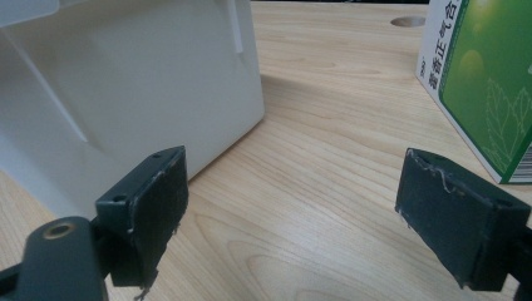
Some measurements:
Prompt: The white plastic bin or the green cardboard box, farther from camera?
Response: The green cardboard box.

